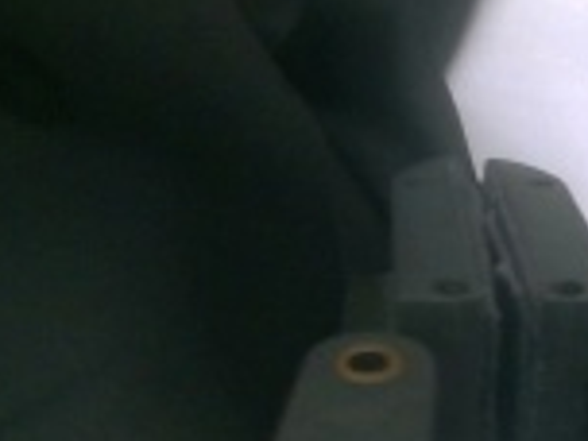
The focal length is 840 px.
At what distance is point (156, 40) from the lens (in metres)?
0.146

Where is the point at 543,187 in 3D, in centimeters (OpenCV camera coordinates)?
(3.0, -0.4, 9.9)

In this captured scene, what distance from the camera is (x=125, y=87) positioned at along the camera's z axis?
145 millimetres

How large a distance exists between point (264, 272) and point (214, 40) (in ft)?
0.139

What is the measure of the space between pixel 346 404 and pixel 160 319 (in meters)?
0.068

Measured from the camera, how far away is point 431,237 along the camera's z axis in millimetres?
88

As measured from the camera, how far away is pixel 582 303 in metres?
0.074

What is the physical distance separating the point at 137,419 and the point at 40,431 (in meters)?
0.012

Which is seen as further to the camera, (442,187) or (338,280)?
(338,280)

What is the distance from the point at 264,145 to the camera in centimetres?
13.5

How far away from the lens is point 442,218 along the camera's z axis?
0.091m

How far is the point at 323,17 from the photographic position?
0.145 meters

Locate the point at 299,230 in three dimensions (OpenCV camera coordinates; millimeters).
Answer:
(1, 1, 129)

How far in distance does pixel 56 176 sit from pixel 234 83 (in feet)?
0.111

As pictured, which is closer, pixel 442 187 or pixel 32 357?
pixel 442 187

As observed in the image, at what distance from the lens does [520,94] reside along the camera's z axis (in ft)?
0.481

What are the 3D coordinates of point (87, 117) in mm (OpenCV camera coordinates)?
(-35, -18, 148)

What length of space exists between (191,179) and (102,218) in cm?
1.6

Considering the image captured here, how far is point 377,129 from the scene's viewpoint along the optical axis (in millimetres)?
135
